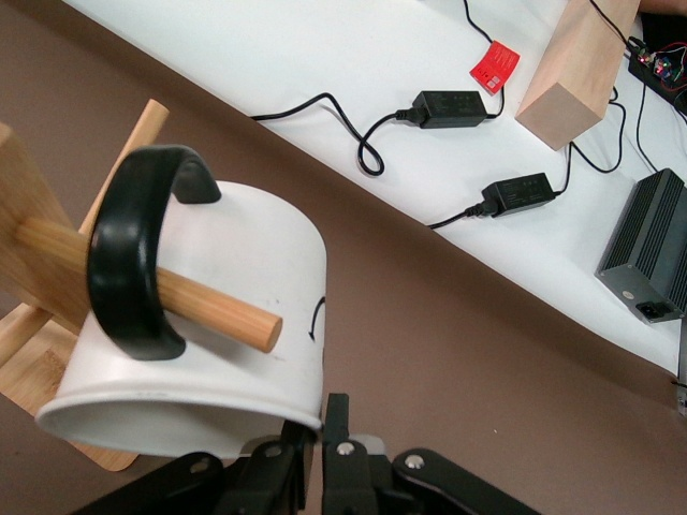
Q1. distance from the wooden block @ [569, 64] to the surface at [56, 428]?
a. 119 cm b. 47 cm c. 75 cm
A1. c. 75 cm

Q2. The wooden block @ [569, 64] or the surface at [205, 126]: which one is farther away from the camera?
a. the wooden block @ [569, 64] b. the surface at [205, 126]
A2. a. the wooden block @ [569, 64]

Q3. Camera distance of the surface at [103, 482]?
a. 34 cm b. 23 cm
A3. a. 34 cm

